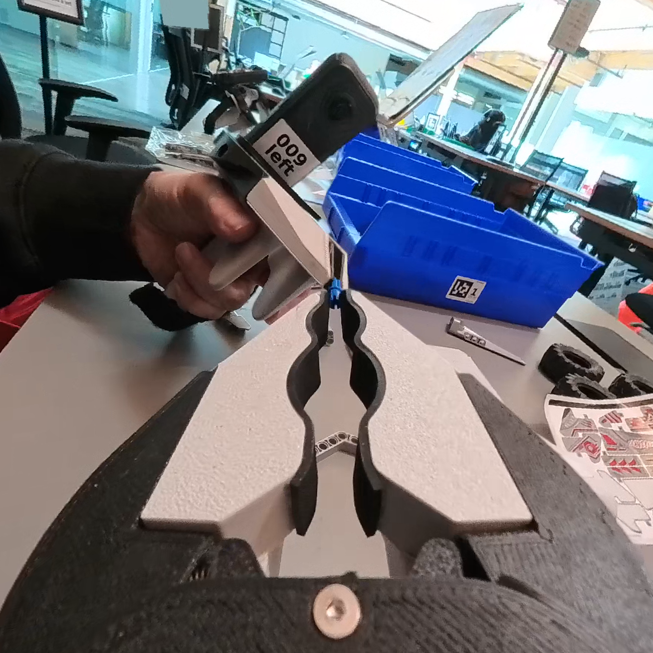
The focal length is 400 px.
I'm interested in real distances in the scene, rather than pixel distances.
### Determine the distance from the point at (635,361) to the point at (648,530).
Roughly 33 cm.

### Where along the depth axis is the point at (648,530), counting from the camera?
About 26 cm.

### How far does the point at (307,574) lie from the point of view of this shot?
17 cm from the camera.

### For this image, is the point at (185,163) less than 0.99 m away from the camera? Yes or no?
yes

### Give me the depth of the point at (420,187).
That's 60 cm.

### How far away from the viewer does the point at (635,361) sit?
That's 52 cm.

